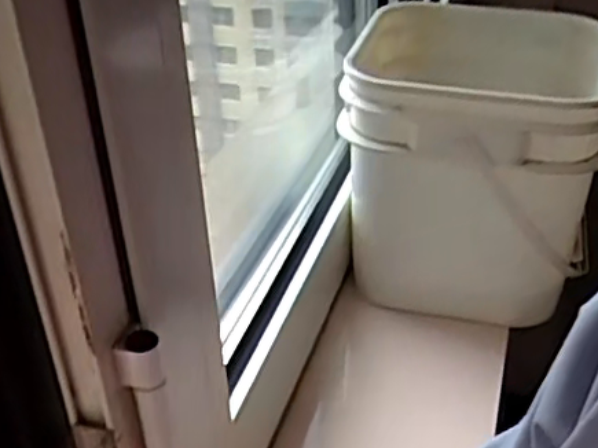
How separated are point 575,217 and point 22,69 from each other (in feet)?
1.489

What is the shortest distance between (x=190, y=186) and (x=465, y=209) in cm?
25.7

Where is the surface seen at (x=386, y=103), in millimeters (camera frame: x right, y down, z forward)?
(62, -84, 564)

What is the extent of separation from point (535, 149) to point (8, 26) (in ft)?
1.281

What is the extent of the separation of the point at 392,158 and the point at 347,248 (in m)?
0.114

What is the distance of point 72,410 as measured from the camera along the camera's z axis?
344 mm

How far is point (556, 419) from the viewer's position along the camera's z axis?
0.936 ft

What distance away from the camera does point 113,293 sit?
338 millimetres

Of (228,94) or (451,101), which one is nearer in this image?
(451,101)

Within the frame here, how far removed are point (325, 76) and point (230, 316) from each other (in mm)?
287

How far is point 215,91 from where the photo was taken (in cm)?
63.6

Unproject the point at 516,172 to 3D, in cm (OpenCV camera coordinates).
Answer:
(15.4, -3.7, 56.8)

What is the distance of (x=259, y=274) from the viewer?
0.581 m

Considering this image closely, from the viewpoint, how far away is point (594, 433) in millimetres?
269

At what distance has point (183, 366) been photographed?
0.791 m

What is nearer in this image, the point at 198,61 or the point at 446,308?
the point at 198,61

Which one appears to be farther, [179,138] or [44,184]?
[179,138]

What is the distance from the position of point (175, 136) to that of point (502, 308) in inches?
11.84

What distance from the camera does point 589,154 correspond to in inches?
22.27

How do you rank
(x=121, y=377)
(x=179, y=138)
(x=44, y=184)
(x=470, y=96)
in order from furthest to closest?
(x=179, y=138)
(x=470, y=96)
(x=121, y=377)
(x=44, y=184)

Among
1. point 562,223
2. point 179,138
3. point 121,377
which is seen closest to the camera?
point 121,377

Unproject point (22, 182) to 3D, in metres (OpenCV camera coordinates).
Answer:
(-0.099, -0.015, 0.292)

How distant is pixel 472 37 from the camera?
2.400 ft
